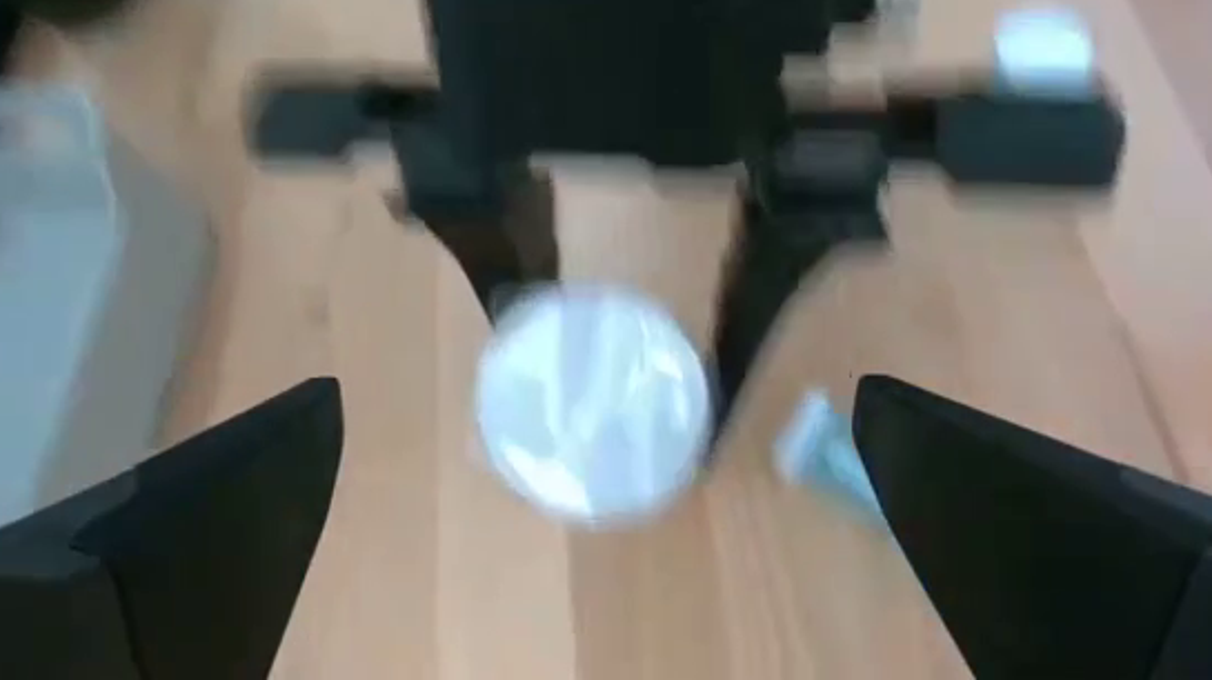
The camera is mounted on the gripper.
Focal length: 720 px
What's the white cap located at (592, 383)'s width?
Roughly 4.5 centimetres.
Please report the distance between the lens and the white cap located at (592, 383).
About 14.0 centimetres from the camera.
